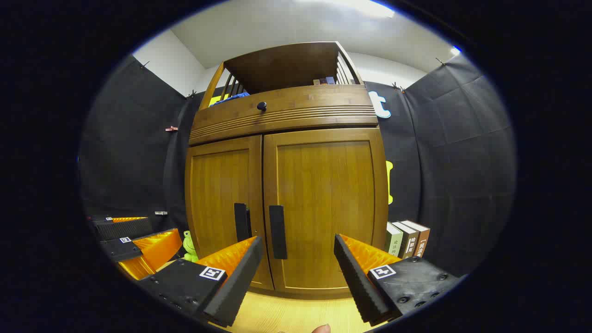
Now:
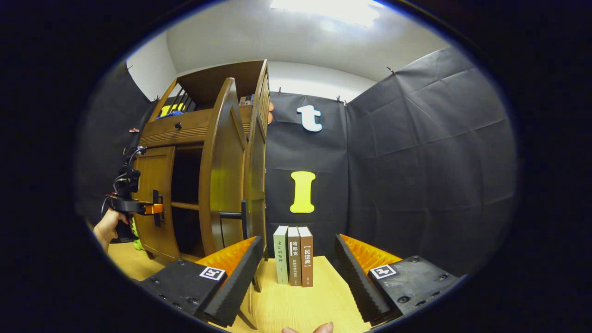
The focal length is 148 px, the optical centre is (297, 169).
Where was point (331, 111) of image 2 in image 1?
[392, 97]
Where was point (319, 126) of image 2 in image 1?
[388, 113]
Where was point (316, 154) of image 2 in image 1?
[390, 142]
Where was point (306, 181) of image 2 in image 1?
hidden
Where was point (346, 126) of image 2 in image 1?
[409, 113]
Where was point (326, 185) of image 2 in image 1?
[401, 174]
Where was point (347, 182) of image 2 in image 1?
[419, 171]
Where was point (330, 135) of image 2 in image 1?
[398, 122]
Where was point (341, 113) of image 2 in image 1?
[401, 99]
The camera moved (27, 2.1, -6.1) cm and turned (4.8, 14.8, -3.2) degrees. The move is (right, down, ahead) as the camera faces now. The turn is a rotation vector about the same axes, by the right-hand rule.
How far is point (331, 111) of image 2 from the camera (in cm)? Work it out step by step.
Same point in image 1: (392, 97)
Lens distortion: too large to triangulate
Depth by eye ≈ 122.0 cm
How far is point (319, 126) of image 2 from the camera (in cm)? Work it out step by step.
Same point in image 1: (388, 113)
Lens distortion: too large to triangulate
Depth by eye ≈ 113.1 cm
